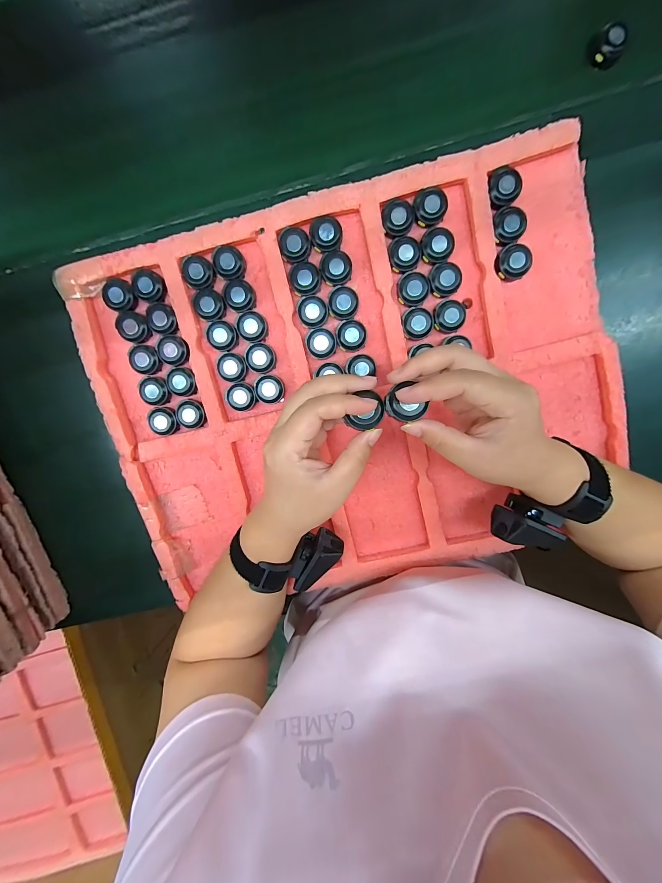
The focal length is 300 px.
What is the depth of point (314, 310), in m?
0.291
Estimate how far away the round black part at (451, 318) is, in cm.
29.5
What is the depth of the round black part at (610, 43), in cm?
27.6
